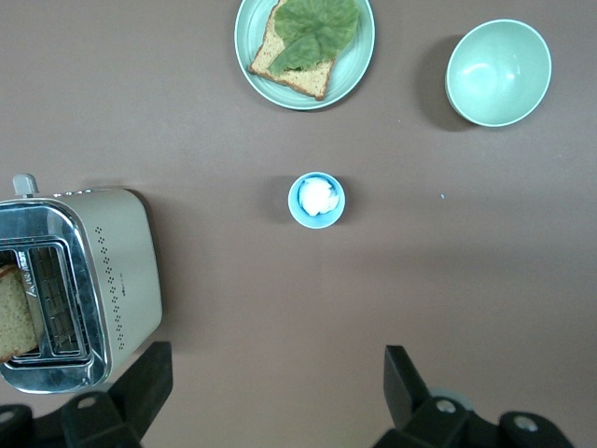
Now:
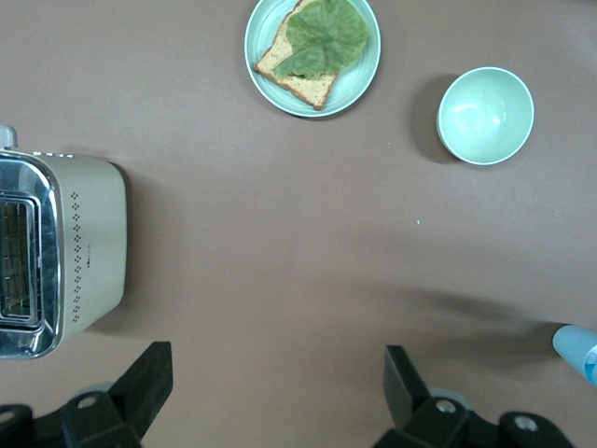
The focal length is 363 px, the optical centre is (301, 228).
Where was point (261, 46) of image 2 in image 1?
[252, 46]
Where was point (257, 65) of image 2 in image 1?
[252, 67]
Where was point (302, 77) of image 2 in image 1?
[299, 69]
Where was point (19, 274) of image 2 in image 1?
[62, 312]
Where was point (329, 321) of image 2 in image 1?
[367, 310]
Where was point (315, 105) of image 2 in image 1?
[317, 96]
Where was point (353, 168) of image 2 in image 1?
[366, 153]
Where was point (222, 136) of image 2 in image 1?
[229, 144]
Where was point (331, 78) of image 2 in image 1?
[329, 65]
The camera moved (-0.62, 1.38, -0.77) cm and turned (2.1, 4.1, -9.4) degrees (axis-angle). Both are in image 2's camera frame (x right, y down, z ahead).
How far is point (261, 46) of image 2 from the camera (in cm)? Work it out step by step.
Match in image 1: (252, 46)
Lens distortion: small
Without the rotation = (252, 46) rotated by (-2.1, -4.1, 9.4) degrees = (256, 53)
Disparity in y = 53 − 46 = 7 px, too small to triangulate
Depth ≈ 53.5 cm
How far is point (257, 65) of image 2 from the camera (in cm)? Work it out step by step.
Match in image 1: (252, 67)
Lens distortion: small
Without the rotation = (252, 67) rotated by (-2.1, -4.1, 9.4) degrees = (252, 73)
Disparity in y = 73 − 65 = 8 px, too small to triangulate
Depth ≈ 52.7 cm
